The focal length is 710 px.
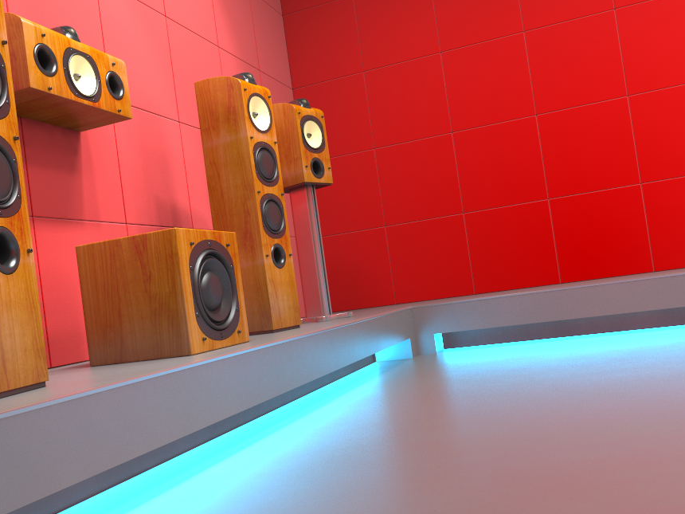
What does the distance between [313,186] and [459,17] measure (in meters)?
1.73

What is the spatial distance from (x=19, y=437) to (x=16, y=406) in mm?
89

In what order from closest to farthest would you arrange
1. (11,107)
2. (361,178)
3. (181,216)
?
(11,107) → (181,216) → (361,178)

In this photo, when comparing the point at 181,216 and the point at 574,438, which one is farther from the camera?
the point at 181,216

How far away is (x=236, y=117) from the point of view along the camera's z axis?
2764 mm

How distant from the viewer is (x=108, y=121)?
250cm

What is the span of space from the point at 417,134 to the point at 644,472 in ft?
11.3

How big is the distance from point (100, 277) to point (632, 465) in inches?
58.5

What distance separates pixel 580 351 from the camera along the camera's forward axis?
2.92 meters

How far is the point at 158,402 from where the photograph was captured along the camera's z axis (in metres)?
1.47

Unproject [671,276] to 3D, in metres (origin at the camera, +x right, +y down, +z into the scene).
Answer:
(1.48, 0.09, 3.23)

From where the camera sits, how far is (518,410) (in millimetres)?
1847

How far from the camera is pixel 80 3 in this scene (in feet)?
8.85

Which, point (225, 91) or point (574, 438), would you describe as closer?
point (574, 438)

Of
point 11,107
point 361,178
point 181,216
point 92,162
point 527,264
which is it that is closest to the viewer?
point 11,107

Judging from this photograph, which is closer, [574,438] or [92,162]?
[574,438]

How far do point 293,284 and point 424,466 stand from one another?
154cm

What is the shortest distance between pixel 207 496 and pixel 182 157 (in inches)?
83.4

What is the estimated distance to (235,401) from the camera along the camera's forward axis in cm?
177

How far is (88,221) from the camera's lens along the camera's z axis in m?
2.55

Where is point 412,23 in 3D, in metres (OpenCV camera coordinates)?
(0.44, -1.45, 4.44)

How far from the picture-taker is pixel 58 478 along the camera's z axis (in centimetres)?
117

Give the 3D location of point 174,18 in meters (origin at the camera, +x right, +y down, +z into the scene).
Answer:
(-0.80, -1.13, 3.37)
